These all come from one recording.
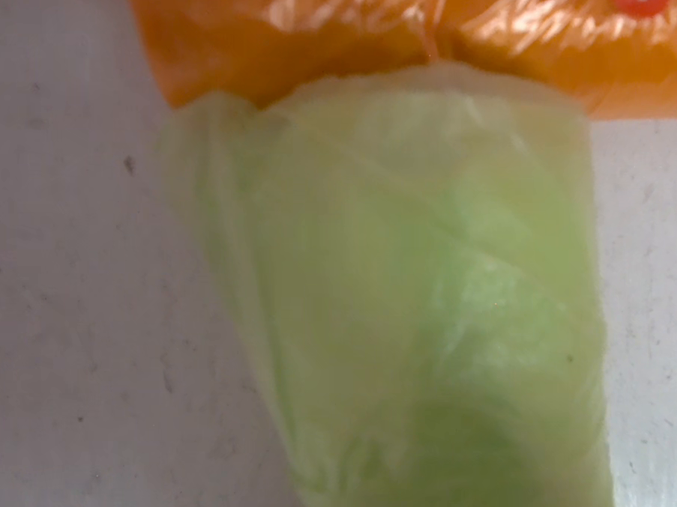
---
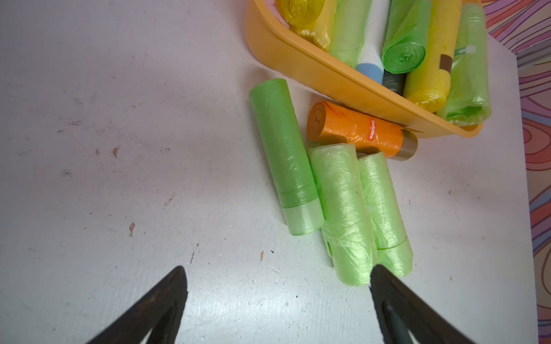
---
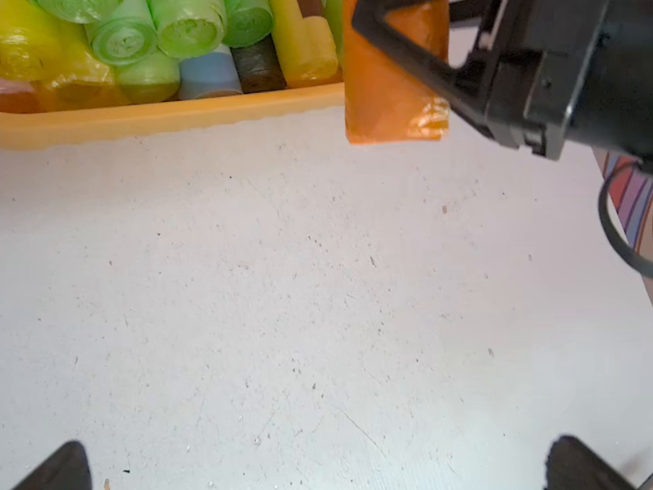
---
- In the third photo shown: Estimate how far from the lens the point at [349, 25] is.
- 0.212 m.
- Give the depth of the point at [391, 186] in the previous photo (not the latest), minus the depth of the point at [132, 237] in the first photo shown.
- 0.118 m.
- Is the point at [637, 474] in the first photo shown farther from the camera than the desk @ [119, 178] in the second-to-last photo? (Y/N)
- N.
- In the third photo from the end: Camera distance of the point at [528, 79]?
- 0.070 m.
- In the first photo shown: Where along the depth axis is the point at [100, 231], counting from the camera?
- 0.104 m.
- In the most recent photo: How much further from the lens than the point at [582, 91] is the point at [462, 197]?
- 0.321 m.
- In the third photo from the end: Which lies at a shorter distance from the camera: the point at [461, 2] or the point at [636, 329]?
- The point at [461, 2].
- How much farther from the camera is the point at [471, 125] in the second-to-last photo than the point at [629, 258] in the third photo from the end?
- 0.156 m.
